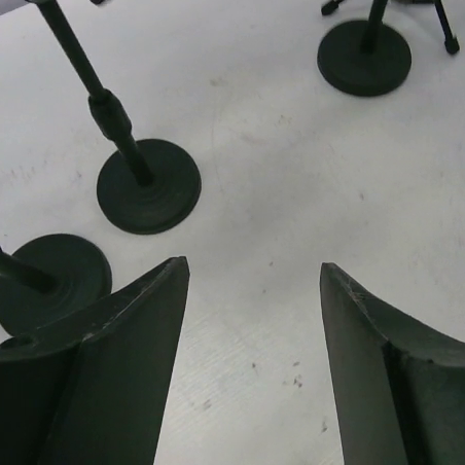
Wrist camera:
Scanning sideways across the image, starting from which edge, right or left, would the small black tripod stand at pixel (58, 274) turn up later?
right
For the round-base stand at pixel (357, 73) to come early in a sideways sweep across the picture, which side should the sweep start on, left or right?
right
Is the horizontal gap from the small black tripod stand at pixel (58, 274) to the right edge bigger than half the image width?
yes
